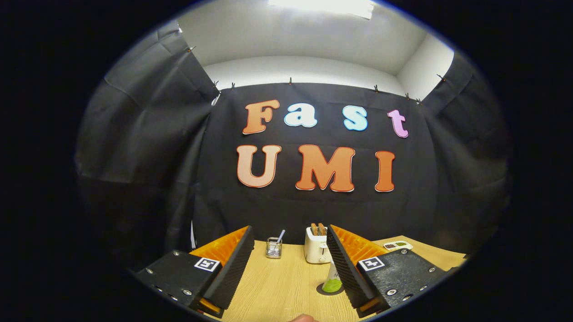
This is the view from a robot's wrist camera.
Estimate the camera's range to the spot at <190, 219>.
Approximately 77.7 centimetres.
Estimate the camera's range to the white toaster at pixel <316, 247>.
Approximately 47.9 centimetres.
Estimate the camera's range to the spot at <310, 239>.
Approximately 51.4 centimetres.
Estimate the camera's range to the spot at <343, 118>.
Approximately 98.7 centimetres.
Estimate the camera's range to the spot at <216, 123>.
Approximately 108.0 centimetres.
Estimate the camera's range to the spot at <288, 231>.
Approximately 76.8 centimetres.
